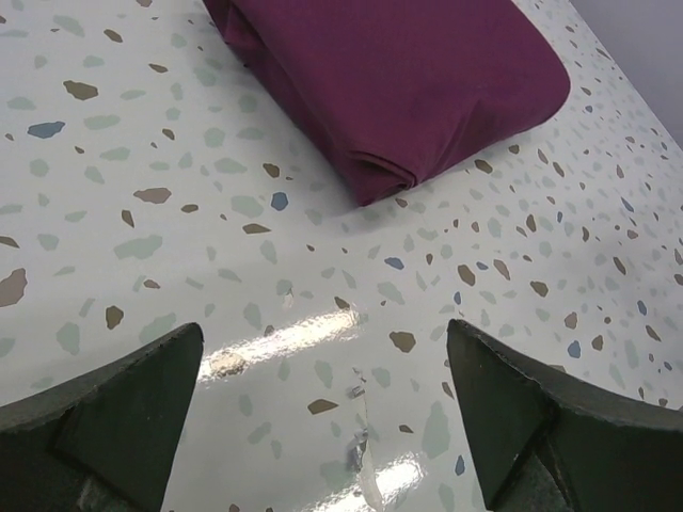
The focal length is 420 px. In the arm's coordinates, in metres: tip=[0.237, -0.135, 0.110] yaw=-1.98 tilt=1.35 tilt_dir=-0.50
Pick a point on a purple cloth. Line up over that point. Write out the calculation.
Purple cloth: pixel (399, 88)
Where the gripper would land: (264, 383)
Error right in the image ~ 0.063 m
Error up in the image ~ 0.193 m
Image right, in the arm's axes = (cos(yaw), sin(yaw)) = (cos(-1.98), sin(-1.98)) = (-0.398, -0.917)
Image up, in the arm's axes = (-sin(yaw), cos(yaw)) = (0.917, -0.398)
Move = error right * image right + error up * image up = 0.063 * (-0.398, -0.917) + 0.193 * (0.917, -0.398) = (0.152, -0.135) m
New position = tip + move = (0.237, -0.135) + (0.152, -0.135) = (0.389, -0.270) m
Length of the move = sqrt(0.152**2 + (-0.135)**2) = 0.203 m
Already lined up (within 0.02 m)? 0.203 >= 0.02, so no
